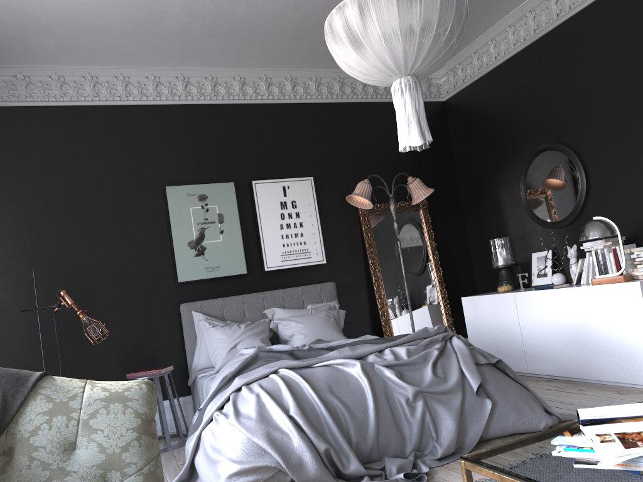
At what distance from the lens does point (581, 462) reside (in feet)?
4.96

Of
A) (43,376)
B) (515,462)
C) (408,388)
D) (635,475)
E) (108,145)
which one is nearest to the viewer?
(635,475)

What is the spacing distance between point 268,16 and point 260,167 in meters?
1.73

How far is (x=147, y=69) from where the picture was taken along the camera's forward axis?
6072 millimetres

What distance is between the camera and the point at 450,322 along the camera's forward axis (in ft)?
22.8

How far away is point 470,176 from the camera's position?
23.9 ft

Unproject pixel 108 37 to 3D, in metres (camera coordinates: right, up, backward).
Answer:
(-2.04, 2.06, -5.33)

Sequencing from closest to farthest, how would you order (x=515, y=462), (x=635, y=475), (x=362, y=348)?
(x=635, y=475) < (x=515, y=462) < (x=362, y=348)

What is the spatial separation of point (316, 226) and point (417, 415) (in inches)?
133

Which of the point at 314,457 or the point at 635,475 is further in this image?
the point at 314,457

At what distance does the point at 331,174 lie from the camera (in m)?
6.84

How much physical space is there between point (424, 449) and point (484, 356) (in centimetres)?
92

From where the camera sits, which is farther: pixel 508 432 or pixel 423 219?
pixel 423 219

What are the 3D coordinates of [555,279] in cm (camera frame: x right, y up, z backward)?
(237, -28, -564)

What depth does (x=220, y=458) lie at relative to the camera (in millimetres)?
3311

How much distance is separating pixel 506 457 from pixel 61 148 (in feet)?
17.9

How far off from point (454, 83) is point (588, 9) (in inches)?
82.2

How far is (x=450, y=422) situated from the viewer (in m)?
3.64

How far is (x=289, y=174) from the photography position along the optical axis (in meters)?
6.64

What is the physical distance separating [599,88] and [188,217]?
14.3 ft

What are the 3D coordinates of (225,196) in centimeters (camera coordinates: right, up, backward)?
(-108, 63, -627)

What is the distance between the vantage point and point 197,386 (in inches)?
213

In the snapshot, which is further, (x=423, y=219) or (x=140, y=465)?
(x=423, y=219)
